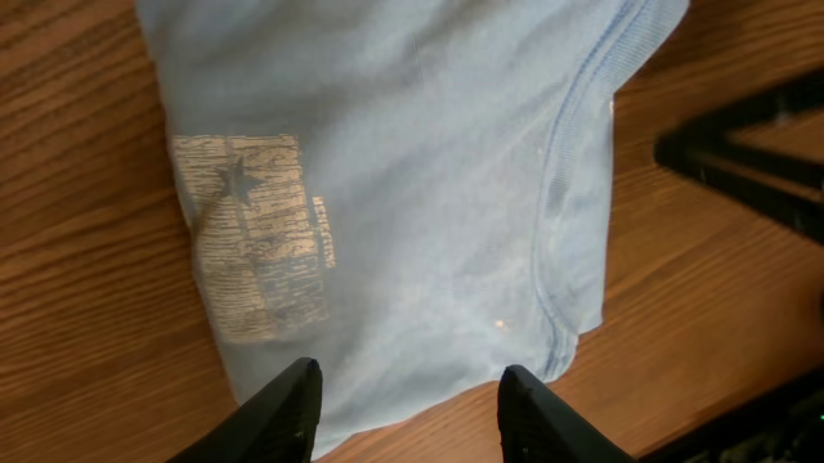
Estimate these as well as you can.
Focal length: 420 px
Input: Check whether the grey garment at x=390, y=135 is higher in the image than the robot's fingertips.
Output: Yes.
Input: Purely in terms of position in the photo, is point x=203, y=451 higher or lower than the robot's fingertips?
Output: Point x=203, y=451 is lower in the photo.
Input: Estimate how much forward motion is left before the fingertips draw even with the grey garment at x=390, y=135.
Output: 0.104 metres ahead.
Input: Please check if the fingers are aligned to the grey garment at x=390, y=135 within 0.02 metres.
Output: No
